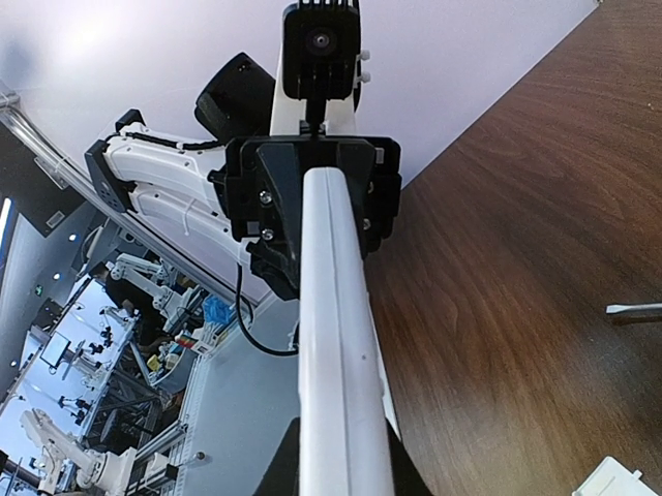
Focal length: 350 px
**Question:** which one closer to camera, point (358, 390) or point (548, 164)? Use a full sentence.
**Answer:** In the depth comparison of point (358, 390) and point (548, 164), the closer one is point (358, 390).

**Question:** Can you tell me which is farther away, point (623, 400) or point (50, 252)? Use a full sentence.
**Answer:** As for point (623, 400) and point (50, 252), the farther away is point (50, 252).

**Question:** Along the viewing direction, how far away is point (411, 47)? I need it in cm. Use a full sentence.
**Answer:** Point (411, 47) appears at a camera distance of 50.4 centimeters.

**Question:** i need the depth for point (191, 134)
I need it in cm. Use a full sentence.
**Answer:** The distance between the lens and point (191, 134) is 55.4 centimeters.

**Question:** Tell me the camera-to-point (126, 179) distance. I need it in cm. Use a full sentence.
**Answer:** The camera sees point (126, 179) at a depth of 37.2 centimeters.

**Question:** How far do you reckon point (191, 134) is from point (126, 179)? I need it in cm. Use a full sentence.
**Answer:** The actual distance between point (191, 134) and point (126, 179) is close to 21.3 centimeters.

